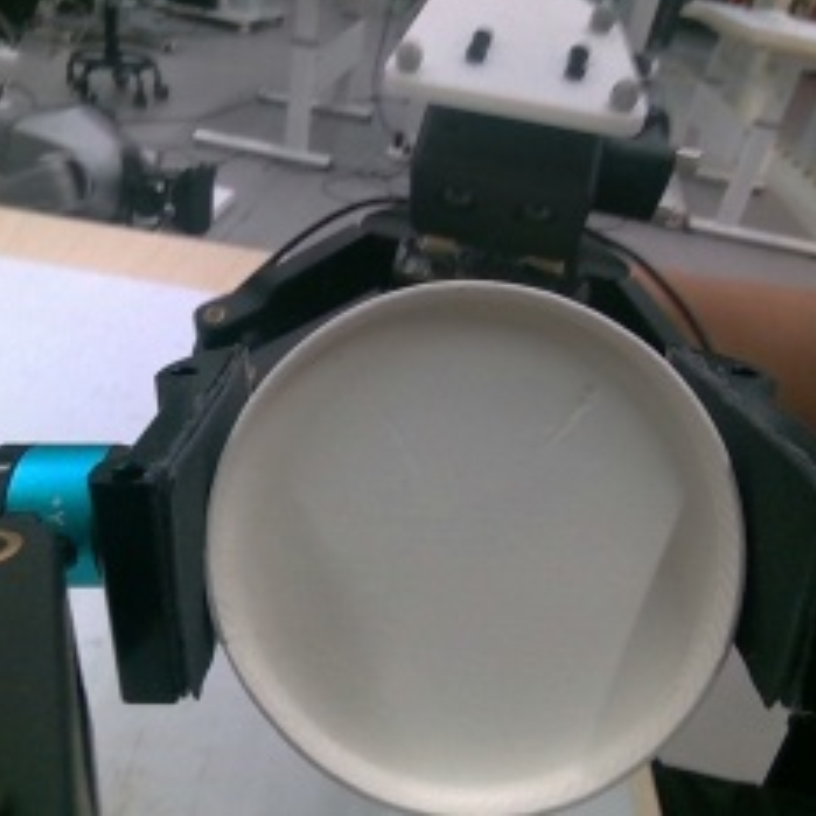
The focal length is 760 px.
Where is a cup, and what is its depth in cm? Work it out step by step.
Pixel: (474, 544)
Opposite edges: (208, 548), (744, 548)
Size in pixels = 744 - 208 = 536 px
Real size: about 5.8 cm
Depth = focal length * real size / size in pixels = 760 * 5.8 / 536 = 8.2 cm
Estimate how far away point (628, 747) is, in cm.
7.9
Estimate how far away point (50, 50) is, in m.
3.332
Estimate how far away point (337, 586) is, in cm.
8.4
